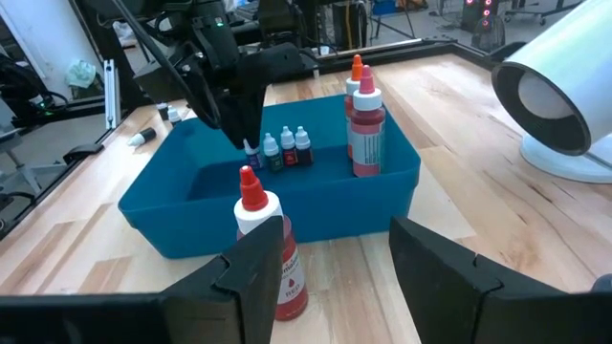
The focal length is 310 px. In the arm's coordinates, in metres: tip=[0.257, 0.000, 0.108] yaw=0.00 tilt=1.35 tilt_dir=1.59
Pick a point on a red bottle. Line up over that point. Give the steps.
Red bottle: pixel (293, 285)
Spot straight below the gripper: below the picture
Offset right in the picture ≈ -0.029 m
Offset up in the picture ≈ 0.052 m
Picture right, in the arm's axes = (cos(yaw), sin(yaw)) = (cos(0.00), sin(0.00)) = (1.000, 0.000)
Picture up, in the arm's axes = (-sin(yaw), cos(yaw)) = (0.000, 1.000)
Move = offset right · picture right + offset up · picture up = -0.029 · (1.000, 0.000) + 0.052 · (0.000, 1.000) = (-0.029, 0.052) m
Target = tip + move = (0.257, 0.000) + (-0.029, 0.052) = (0.228, 0.052) m
Length of the move = √((-0.029)² + 0.052²) = 0.060 m
Already lined up (within 0.02 m)? 0.060 ≥ 0.02, so no
